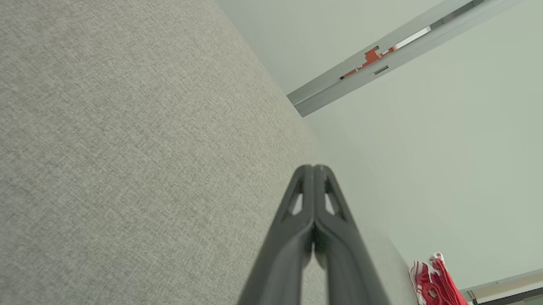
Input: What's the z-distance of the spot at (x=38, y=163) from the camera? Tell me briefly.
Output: Approximately 16.5 centimetres.
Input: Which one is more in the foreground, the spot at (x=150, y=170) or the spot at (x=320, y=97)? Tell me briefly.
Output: The spot at (x=150, y=170) sits closer.
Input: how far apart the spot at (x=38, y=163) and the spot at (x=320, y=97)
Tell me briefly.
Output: They're about 70.0 centimetres apart.
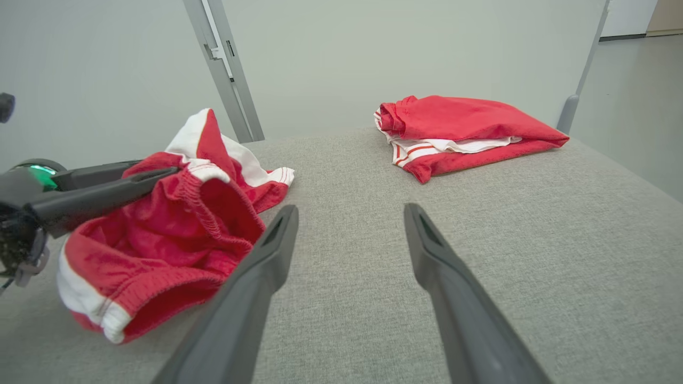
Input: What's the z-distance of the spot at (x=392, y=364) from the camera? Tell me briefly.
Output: Approximately 16.0 centimetres.
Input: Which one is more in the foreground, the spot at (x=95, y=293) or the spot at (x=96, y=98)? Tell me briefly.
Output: The spot at (x=95, y=293) sits closer.
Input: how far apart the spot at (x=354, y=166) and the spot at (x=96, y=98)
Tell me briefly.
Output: They're about 78.1 centimetres apart.
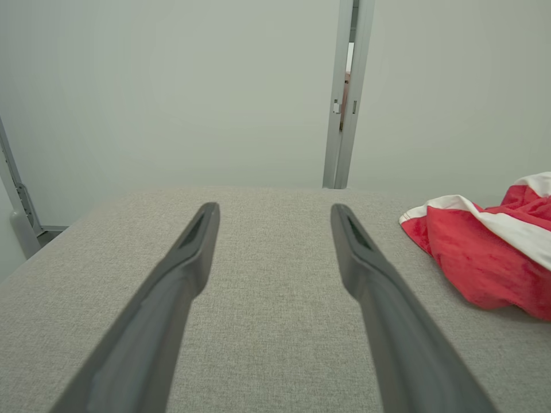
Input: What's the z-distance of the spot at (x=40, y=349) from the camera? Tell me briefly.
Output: Approximately 23.7 centimetres.
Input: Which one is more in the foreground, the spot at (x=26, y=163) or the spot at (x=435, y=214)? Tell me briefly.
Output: The spot at (x=435, y=214) sits closer.
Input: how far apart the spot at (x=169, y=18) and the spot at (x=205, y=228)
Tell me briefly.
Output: They're about 79.6 centimetres apart.
